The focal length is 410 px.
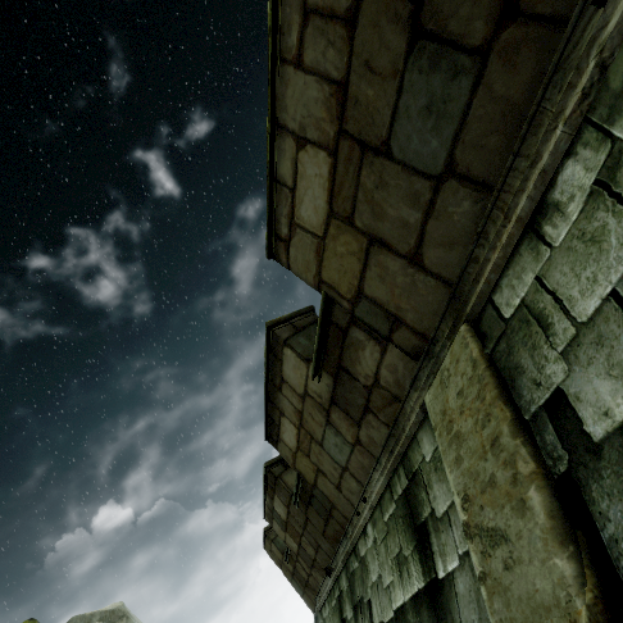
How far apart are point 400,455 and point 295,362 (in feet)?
5.33

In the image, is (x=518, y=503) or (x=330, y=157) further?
(x=330, y=157)

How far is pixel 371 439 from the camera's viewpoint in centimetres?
416

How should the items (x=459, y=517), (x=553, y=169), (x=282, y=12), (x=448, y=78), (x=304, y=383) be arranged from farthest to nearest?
(x=304, y=383)
(x=282, y=12)
(x=459, y=517)
(x=448, y=78)
(x=553, y=169)

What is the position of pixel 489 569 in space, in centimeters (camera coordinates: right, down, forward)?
(87, 129, 204)

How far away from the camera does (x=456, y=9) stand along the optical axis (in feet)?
6.53

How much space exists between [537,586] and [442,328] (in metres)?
1.50

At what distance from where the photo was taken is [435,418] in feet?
9.03

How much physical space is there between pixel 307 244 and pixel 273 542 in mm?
8611

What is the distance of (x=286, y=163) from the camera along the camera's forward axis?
328cm

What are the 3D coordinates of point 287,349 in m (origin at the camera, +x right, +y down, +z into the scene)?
(-0.28, 0.44, 4.66)

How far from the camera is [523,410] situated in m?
1.95

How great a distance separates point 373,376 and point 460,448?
4.41ft

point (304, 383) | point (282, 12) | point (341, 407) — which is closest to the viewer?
point (282, 12)

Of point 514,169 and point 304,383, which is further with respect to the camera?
point 304,383

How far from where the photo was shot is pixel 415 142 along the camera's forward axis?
242 cm

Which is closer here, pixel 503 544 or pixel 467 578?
pixel 503 544

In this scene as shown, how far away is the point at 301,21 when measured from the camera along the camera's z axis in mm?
2629

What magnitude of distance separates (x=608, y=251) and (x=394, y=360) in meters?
1.97

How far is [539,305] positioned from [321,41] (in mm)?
1994

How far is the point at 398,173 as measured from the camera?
102 inches

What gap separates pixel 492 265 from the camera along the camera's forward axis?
2141mm

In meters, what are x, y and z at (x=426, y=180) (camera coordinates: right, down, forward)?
(0.65, -0.75, 2.47)
